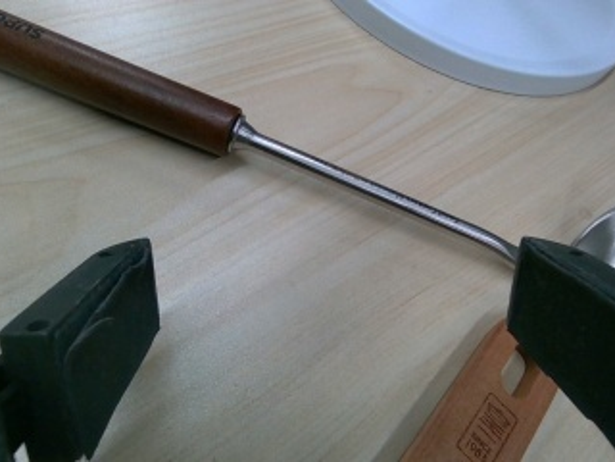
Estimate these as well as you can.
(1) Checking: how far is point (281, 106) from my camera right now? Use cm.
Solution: approximately 16.7 cm
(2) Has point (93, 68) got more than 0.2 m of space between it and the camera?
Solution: nope
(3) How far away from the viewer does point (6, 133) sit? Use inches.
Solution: approximately 5.2 in
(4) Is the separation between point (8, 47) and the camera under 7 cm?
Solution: nope
